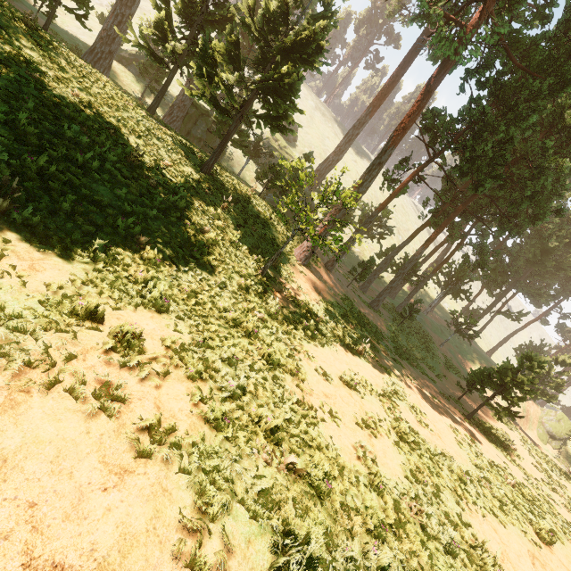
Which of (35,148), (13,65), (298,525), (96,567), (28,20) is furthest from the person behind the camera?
(28,20)

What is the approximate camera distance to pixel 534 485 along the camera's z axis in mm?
15914

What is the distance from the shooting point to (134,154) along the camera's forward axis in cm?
1045

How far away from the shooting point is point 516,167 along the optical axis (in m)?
24.0

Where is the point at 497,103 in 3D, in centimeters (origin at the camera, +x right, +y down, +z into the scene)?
(1443, -1242, 1944)

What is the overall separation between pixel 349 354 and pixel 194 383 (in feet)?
30.2

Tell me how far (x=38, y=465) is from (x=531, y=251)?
52.0 metres

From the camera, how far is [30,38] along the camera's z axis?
11.9m

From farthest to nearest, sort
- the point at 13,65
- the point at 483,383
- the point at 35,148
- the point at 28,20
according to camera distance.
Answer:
the point at 483,383
the point at 28,20
the point at 13,65
the point at 35,148

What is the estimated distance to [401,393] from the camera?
499 inches

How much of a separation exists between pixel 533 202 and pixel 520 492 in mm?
23727

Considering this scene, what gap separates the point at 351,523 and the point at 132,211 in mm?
9813

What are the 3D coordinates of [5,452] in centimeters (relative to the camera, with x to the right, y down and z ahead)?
(-288, 172, 294)

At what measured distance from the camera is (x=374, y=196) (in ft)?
235

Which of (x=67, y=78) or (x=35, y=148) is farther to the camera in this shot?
(x=67, y=78)

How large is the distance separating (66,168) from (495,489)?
57.1ft

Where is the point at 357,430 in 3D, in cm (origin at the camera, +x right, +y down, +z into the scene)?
(199, 401, 791)

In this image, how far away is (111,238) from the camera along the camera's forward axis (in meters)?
7.70

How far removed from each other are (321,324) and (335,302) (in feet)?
16.5

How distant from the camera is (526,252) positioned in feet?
143

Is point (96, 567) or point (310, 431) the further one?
point (310, 431)

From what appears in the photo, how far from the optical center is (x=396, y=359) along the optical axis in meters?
18.8

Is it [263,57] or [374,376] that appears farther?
[263,57]
